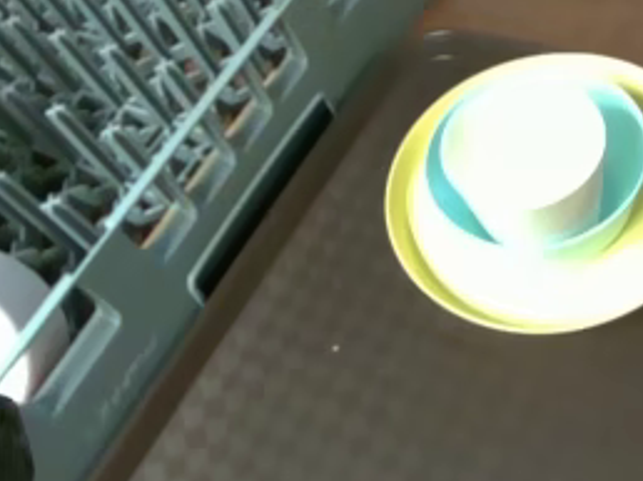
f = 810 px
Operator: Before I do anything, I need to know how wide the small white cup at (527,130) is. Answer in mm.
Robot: Approximately 73 mm.
